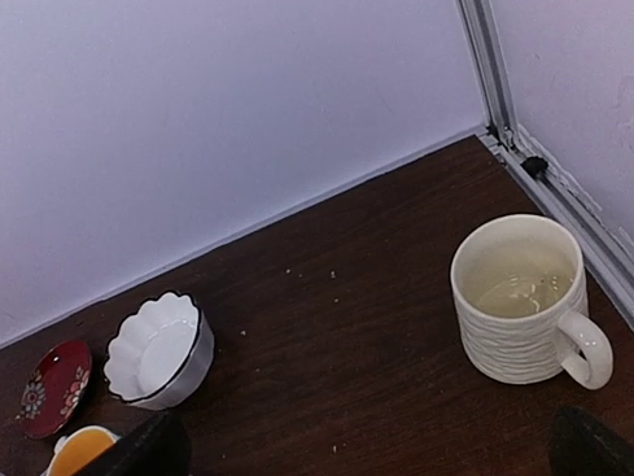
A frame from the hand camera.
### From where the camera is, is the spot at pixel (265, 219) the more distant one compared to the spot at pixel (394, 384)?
Yes.

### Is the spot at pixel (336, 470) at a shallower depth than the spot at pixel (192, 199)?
Yes.

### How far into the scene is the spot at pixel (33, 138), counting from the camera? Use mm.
490 mm.

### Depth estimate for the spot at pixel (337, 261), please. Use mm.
470 mm.

